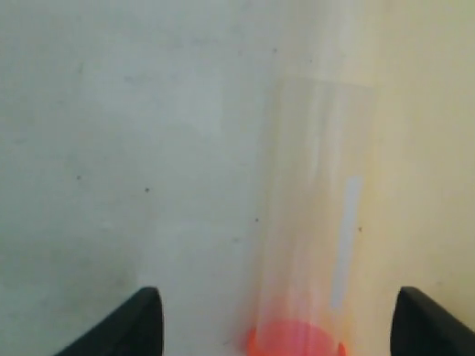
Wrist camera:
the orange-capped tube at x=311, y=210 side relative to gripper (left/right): right
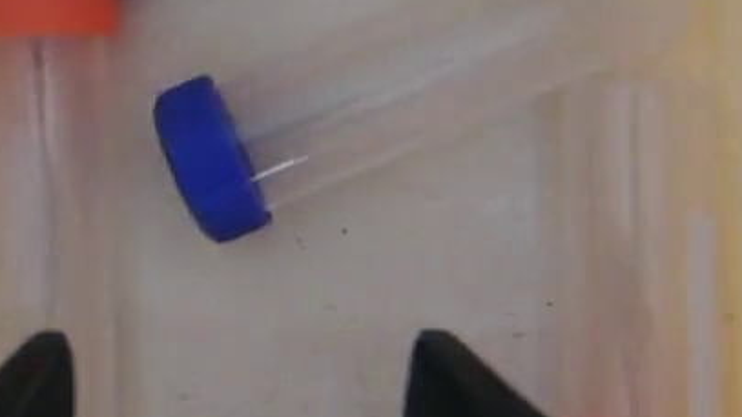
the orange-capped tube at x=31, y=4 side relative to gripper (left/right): left
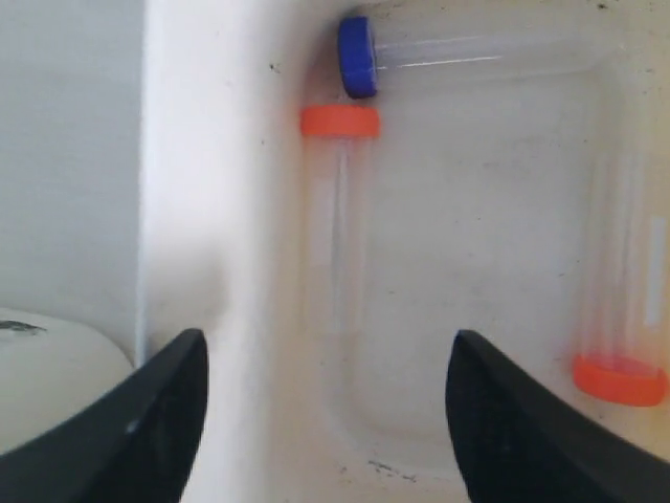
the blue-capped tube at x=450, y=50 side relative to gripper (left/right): right
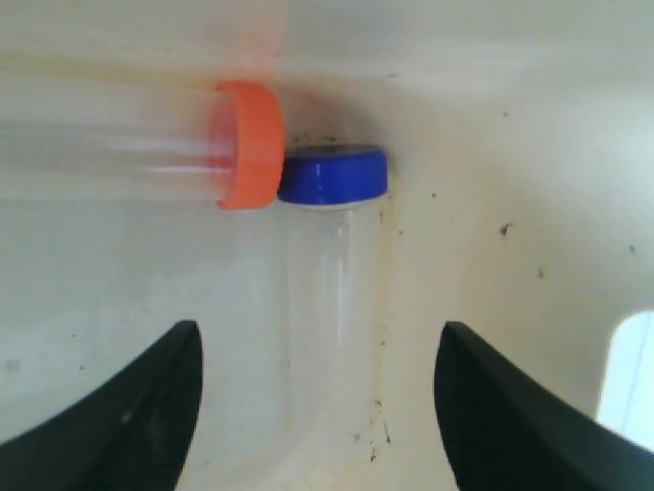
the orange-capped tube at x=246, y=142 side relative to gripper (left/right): left
